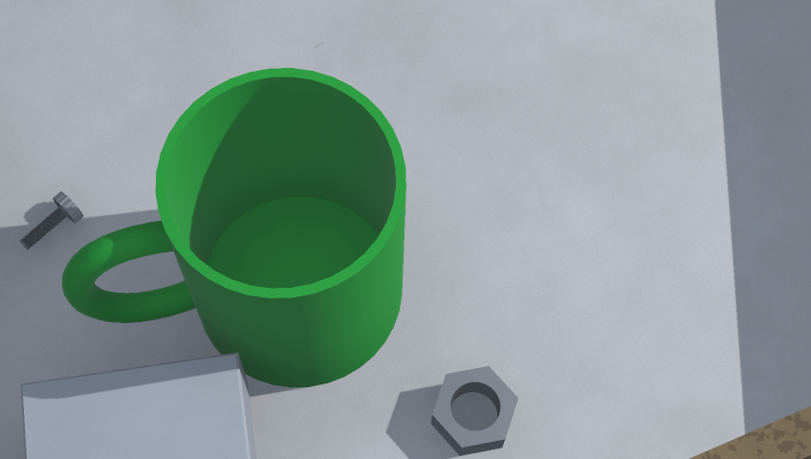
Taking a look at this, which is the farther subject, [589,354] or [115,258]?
[589,354]

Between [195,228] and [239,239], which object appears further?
[239,239]

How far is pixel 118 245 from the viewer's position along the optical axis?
1.368 ft

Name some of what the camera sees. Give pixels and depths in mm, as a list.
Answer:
- nut [477, 384]: 481 mm

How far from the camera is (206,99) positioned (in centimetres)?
42.1

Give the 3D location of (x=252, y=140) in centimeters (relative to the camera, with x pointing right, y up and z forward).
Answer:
(-5.0, 2.9, 46.0)

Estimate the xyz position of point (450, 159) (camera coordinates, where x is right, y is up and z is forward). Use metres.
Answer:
(0.017, 0.026, 0.522)

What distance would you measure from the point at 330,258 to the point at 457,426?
77 mm

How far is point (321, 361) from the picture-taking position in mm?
464

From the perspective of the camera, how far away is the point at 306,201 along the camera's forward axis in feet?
1.675

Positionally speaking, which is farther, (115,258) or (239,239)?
(239,239)

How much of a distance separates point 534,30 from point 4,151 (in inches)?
8.01

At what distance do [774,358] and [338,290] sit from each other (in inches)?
6.94

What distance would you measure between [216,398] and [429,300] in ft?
0.296

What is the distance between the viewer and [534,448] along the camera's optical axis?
0.483m

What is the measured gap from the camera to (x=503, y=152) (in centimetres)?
52.3

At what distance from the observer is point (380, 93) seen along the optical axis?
1.743ft

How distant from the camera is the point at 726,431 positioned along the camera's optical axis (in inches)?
19.15
